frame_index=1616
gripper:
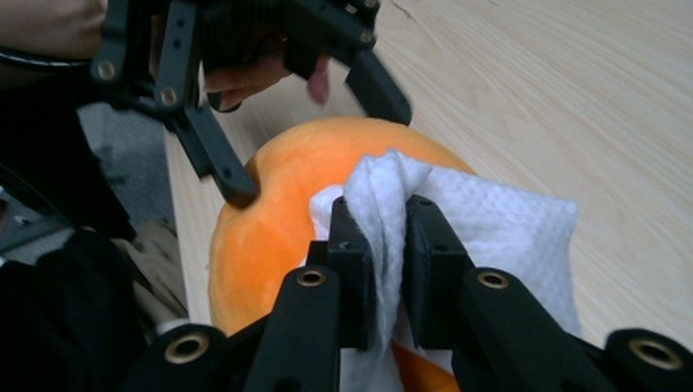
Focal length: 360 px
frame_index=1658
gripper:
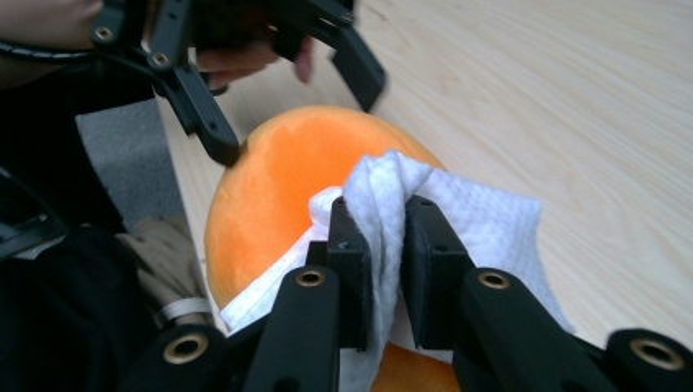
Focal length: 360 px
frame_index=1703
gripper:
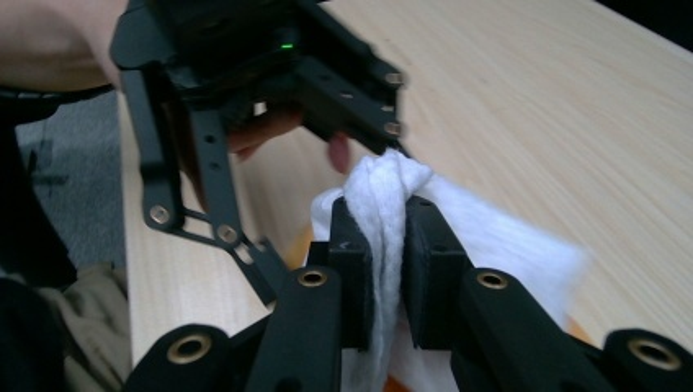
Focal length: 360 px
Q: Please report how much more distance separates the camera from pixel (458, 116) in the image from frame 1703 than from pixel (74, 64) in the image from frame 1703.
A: about 9.7 cm
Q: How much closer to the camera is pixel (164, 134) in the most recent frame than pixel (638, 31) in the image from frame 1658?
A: 19.6 cm
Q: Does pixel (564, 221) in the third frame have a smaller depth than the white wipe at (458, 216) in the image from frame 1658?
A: no
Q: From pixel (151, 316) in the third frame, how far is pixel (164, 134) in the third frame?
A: about 12.6 cm
